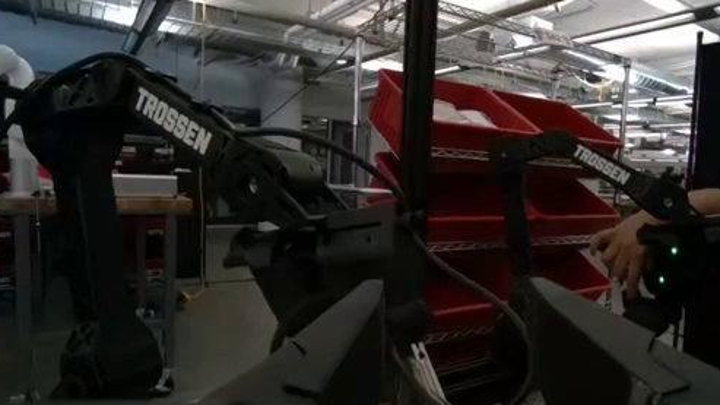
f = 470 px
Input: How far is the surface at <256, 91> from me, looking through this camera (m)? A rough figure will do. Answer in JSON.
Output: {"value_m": 5.10}
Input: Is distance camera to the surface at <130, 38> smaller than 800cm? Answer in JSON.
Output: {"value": true}
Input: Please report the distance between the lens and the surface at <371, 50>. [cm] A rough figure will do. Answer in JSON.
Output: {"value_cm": 439}
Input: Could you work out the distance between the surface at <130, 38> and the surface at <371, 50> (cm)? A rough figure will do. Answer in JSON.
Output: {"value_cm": 222}
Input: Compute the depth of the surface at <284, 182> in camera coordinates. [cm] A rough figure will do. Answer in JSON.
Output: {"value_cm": 36}
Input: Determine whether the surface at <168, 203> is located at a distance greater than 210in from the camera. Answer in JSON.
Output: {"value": false}
